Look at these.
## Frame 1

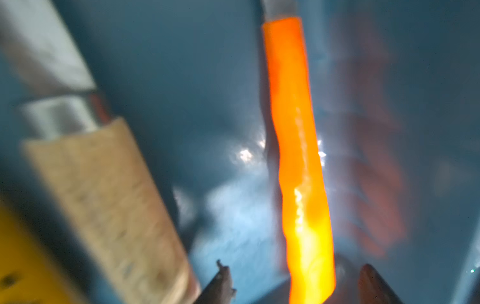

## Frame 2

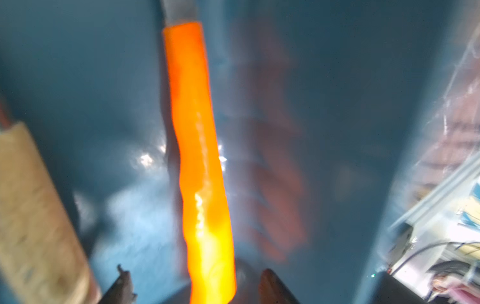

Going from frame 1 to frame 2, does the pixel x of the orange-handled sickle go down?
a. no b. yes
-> b
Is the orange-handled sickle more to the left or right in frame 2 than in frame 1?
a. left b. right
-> a
